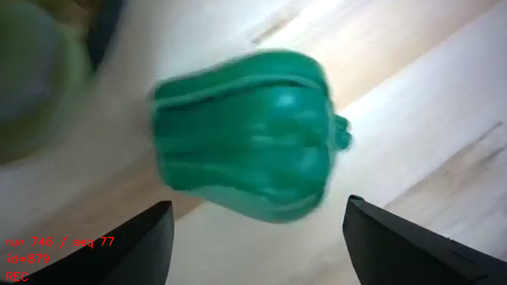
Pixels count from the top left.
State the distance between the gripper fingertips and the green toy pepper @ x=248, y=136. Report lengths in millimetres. That's about 35mm.
